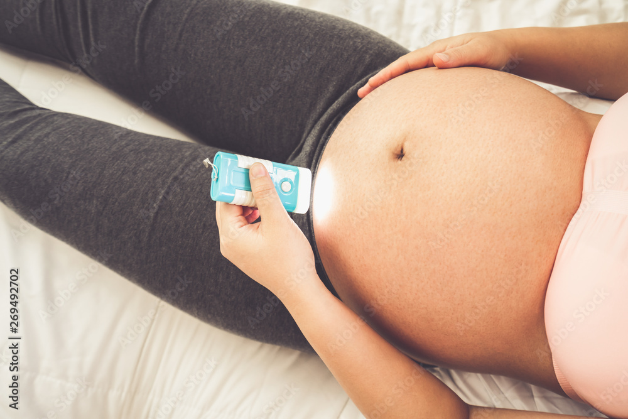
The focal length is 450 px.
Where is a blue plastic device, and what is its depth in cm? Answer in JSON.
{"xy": [240, 184], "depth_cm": 45.7}
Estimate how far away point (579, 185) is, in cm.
47.1
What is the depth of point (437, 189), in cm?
47.8
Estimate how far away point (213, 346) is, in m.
0.643
